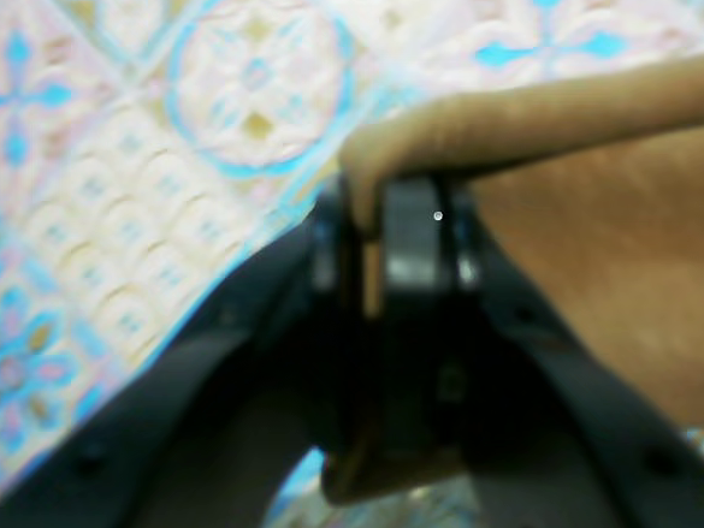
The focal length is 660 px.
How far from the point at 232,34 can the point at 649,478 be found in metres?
0.280

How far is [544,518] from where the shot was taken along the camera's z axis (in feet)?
0.246

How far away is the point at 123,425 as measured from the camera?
0.069 m

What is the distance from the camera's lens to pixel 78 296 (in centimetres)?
31.3

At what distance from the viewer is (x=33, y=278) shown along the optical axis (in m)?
0.321

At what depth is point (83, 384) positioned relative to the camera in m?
0.310

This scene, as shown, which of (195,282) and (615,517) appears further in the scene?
(195,282)

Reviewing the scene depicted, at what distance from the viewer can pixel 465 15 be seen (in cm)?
26.8

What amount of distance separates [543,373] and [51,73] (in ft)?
1.044

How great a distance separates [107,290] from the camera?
1.013ft

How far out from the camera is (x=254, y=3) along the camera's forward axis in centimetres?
29.5

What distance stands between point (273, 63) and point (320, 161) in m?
0.051

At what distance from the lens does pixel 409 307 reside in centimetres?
9.5

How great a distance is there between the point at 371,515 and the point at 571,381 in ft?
0.706

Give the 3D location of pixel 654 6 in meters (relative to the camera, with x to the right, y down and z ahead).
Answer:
(0.119, -0.101, 0.248)

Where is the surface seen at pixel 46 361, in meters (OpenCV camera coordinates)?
(-0.143, 0.046, 0.317)

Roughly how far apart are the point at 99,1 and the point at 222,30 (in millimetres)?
68

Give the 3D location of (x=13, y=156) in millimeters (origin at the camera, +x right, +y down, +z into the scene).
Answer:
(-164, -52, 328)

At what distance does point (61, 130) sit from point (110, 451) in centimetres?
29.1
